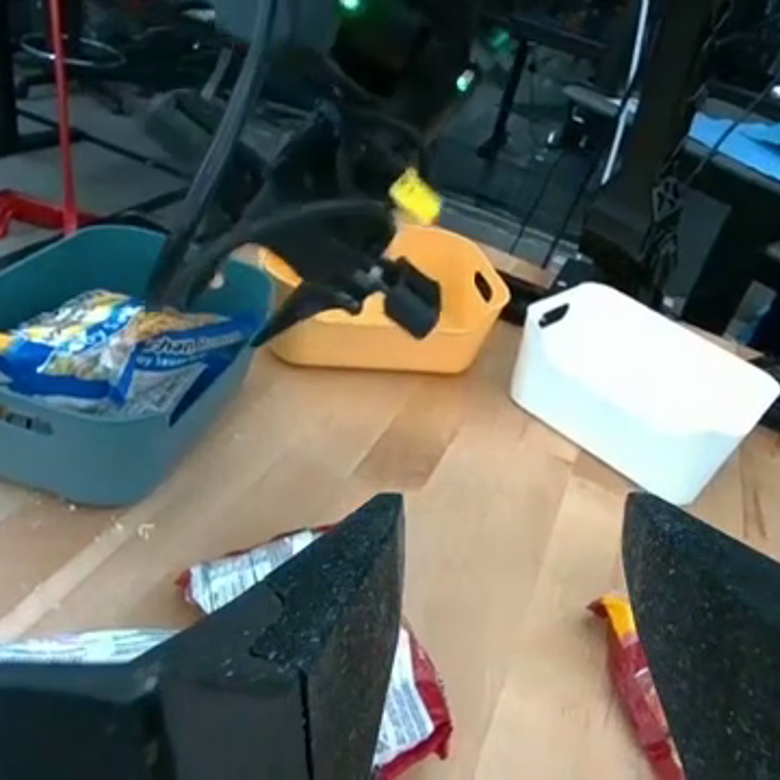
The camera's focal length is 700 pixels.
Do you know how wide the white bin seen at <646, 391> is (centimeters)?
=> 19.4 cm
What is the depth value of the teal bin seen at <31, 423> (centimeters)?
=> 36.8 cm
